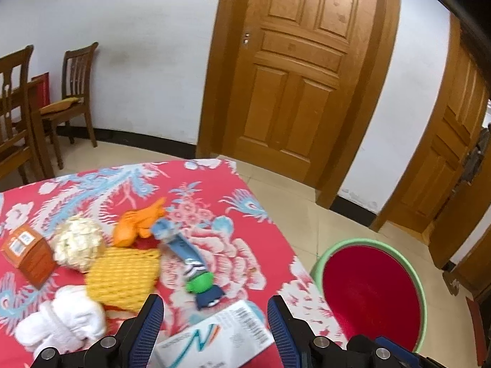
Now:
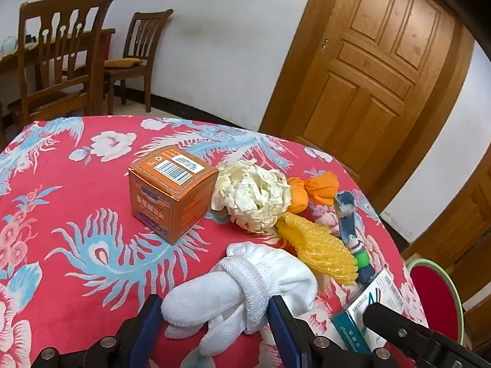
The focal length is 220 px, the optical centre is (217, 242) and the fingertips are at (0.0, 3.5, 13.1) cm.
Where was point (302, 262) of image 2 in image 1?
[91, 300]
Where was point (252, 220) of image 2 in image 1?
[72, 265]
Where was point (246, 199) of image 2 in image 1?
[60, 252]
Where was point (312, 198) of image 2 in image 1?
[138, 229]
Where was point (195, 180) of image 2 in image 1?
[26, 250]
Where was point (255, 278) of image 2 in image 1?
[50, 315]
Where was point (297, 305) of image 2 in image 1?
[91, 332]
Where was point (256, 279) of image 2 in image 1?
[51, 316]
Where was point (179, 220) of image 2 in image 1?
[29, 276]
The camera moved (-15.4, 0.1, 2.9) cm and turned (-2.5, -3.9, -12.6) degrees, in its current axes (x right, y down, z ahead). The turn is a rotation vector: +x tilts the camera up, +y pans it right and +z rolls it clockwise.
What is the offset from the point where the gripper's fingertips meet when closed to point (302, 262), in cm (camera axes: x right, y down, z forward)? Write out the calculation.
In image 1: (91, 300)
Lens distortion: too large to triangulate
Estimated depth: about 12.9 cm
Right of the camera: about 5.3 cm
Down from the camera: about 1.3 cm
Offset = (right, down, depth) - fingertips = (5.3, 1.3, 12.9) - (0.0, 3.5, 13.1) = (5.3, -2.2, -0.2) cm
Between the fingers? no
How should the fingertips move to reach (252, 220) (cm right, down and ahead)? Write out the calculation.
In image 1: (72, 265)
Lens distortion: too large to triangulate
Estimated depth: about 15.6 cm
Right of the camera = (x - centre x) * depth / focal length = (252 - 217) * 15.6 / 220 = 2.5 cm
Down from the camera = (y - centre y) * depth / focal length = (220 - 242) * 15.6 / 220 = -1.6 cm
Offset = (right, down, depth) - fingertips = (2.5, -1.6, 15.6) - (0.0, 3.5, 13.1) = (2.5, -5.1, 2.5) cm
Between the fingers? no
